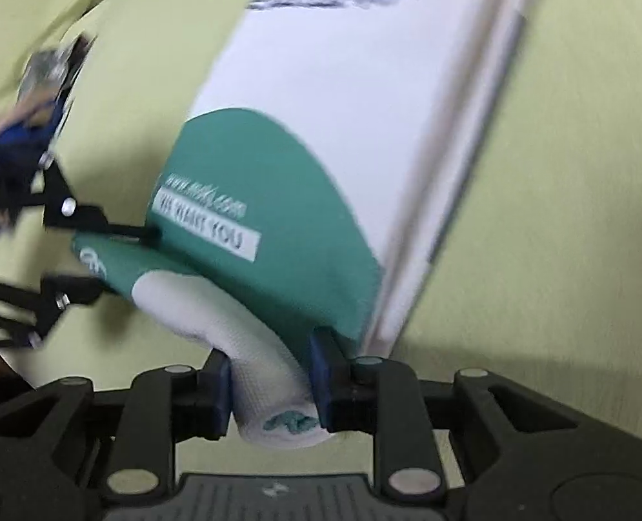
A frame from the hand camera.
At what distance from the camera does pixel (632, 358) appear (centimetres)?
11.4 cm
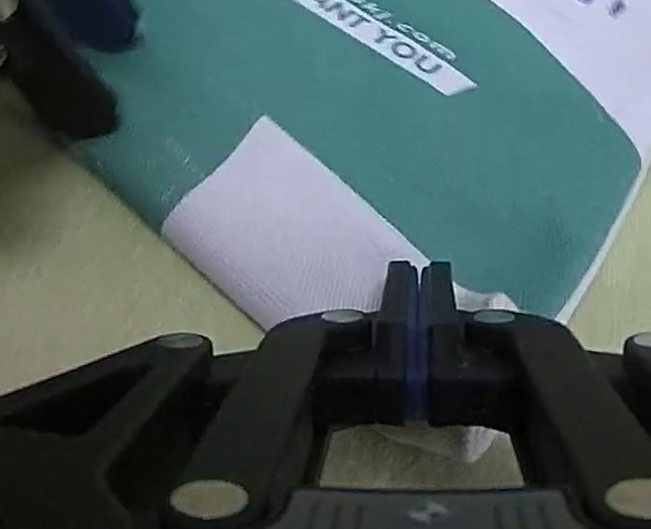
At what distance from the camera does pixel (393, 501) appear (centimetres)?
6.3 cm
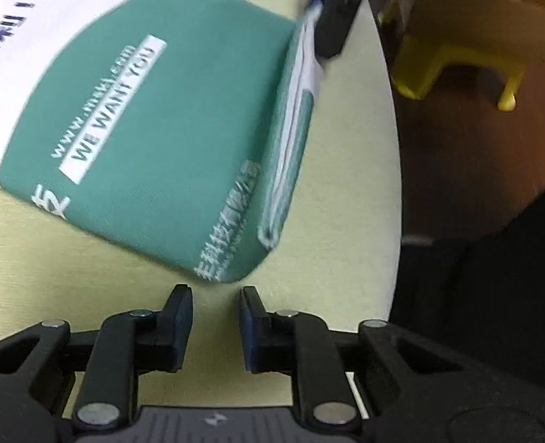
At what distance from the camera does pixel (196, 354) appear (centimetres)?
16.5 cm
